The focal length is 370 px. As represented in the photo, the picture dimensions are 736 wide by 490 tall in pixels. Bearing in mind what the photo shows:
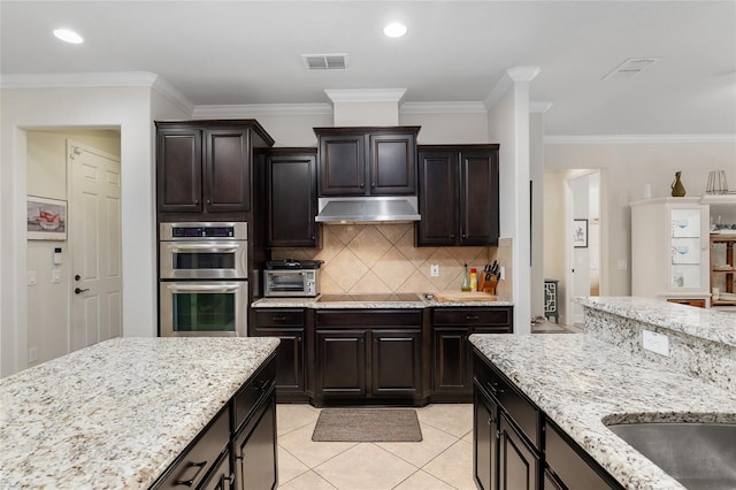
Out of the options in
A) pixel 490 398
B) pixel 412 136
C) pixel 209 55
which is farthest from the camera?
pixel 412 136

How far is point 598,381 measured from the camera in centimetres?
130

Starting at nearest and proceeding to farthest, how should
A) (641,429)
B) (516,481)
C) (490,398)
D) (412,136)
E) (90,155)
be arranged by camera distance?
(641,429)
(516,481)
(490,398)
(412,136)
(90,155)

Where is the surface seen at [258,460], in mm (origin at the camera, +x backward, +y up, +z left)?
(-1675, -973, 496)

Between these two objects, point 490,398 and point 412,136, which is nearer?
point 490,398

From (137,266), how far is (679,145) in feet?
22.4

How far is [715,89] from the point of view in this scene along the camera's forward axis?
11.8ft

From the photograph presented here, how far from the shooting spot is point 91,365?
1494mm

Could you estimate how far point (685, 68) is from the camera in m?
3.14

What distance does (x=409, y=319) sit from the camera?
10.4 ft

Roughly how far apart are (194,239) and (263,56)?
1.59m

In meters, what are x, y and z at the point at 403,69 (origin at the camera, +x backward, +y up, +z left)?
(-3.10, 1.46, -0.29)

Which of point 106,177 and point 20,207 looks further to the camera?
point 106,177

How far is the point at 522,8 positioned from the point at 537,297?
9.22ft

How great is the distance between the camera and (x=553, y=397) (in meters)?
1.17

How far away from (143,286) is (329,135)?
2.10m

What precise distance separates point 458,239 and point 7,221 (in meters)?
4.00

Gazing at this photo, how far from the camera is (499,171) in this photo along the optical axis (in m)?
3.53

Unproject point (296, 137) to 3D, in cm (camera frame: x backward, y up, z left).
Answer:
(-394, 114, 76)

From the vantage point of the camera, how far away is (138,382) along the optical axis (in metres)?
1.30

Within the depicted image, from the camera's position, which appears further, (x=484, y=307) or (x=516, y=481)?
(x=484, y=307)

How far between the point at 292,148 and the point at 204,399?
8.92ft

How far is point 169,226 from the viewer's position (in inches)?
126
